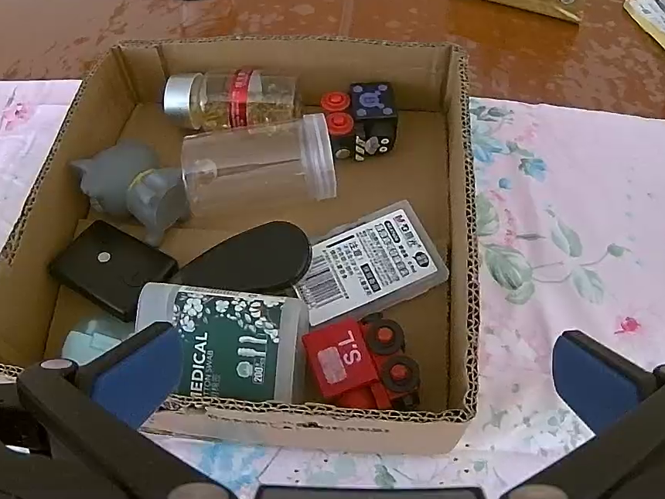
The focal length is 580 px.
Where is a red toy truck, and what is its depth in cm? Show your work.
Pixel: (366, 360)
Endpoints: (308, 361), (415, 361)
Apparent size = 415 - 308 = 107 px
Real size ≈ 5.2 cm
Distance = focal length × real size / apparent size = 580 × 5.2 / 107 = 28.2 cm
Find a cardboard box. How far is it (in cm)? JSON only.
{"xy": [463, 162], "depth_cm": 31.4}
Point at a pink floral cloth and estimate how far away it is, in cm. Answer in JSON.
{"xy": [612, 201], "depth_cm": 38.6}
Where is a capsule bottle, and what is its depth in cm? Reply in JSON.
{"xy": [234, 100], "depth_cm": 36.5}
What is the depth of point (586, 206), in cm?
38.3
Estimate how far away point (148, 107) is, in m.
0.42
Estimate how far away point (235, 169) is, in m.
0.33
